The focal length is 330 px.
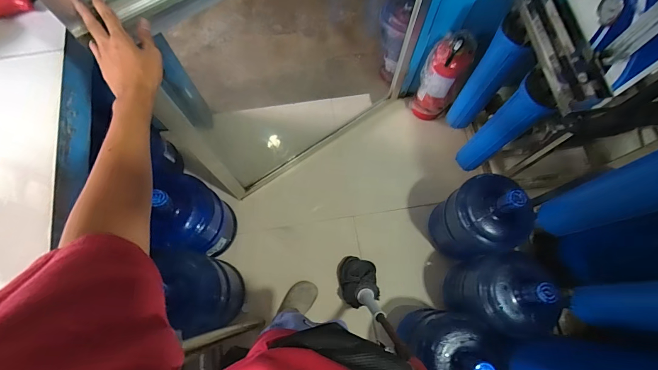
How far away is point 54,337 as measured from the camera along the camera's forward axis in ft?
0.59

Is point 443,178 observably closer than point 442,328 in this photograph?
No

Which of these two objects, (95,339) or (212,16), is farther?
(212,16)

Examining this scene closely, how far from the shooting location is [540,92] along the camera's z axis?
2.751ft

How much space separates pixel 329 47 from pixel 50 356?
171.3cm

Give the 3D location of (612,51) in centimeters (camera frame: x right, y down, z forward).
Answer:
(60.2, -28.5, 70.6)

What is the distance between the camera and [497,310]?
96.4cm

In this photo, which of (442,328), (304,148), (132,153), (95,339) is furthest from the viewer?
(304,148)

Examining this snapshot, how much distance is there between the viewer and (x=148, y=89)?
455mm

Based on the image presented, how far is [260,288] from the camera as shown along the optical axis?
1.32 m

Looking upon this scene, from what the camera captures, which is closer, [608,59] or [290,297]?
[608,59]

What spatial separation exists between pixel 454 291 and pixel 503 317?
207mm

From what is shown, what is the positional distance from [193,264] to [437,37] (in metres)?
1.13

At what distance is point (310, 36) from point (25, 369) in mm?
1795

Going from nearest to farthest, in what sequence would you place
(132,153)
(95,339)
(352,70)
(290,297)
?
(95,339) < (132,153) < (290,297) < (352,70)

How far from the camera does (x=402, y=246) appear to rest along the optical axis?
1.36m

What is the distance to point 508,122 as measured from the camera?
983 millimetres

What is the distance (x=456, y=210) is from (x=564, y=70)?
48.6 centimetres

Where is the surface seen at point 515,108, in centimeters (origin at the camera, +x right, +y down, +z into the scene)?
(52.6, -21.7, 93.5)

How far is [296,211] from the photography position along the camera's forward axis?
1.36 meters

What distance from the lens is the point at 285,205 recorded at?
1344mm

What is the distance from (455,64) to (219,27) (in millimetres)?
1181

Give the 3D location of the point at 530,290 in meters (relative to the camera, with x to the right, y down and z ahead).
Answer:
(0.564, 0.294, 0.922)
